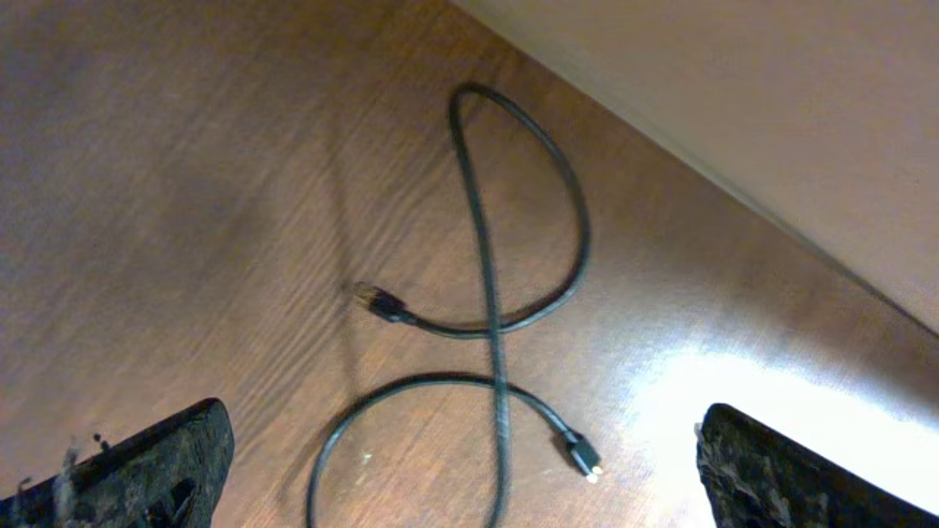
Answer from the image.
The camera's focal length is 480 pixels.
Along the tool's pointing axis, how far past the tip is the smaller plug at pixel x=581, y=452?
14.8 centimeters along the approach axis.

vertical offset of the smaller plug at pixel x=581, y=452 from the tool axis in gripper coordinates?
Shift 15.9 centimeters down.

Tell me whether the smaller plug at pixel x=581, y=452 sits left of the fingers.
No

